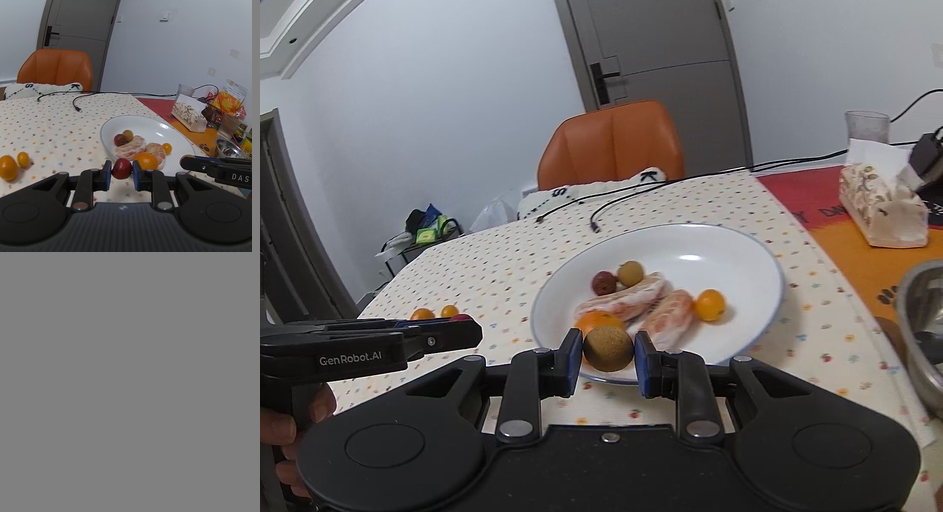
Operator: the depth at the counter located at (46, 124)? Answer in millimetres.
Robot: 313
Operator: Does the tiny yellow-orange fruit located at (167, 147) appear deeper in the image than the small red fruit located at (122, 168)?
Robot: yes
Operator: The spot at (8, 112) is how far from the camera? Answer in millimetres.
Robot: 309
